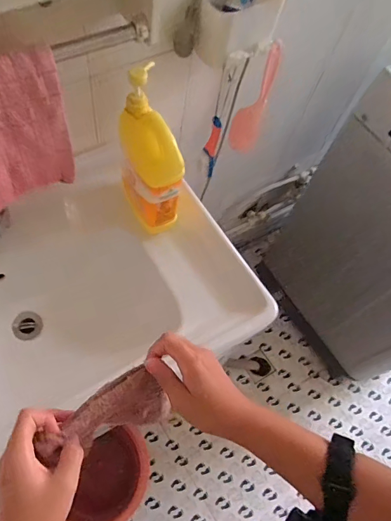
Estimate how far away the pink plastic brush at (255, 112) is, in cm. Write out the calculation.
Opposite edges: (275, 41), (241, 152)
Physical span across the view ≈ 23.0 cm
Span in the image = √((275 − 241)² + (152 − 41)²) = 116 px
Focal length ≈ 370 px
Distance from the camera = focal length × physical span ÷ span in the image = 370 × 23.0 ÷ 116 = 73.4 cm
